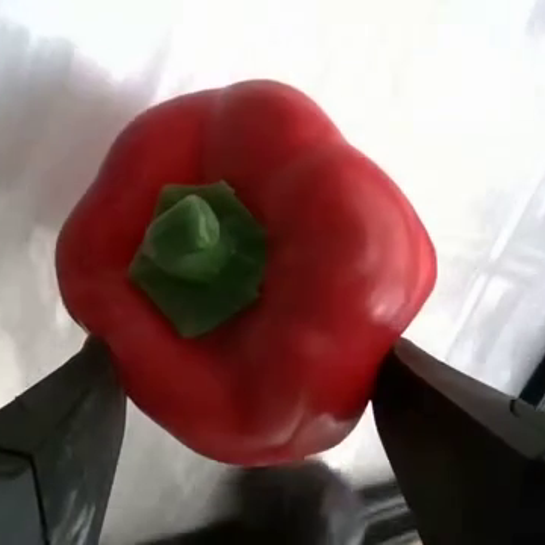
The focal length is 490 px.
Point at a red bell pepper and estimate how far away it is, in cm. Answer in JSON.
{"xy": [244, 265], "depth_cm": 8.9}
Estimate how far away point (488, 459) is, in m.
0.07
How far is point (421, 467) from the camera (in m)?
0.08
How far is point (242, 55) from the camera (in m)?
0.17
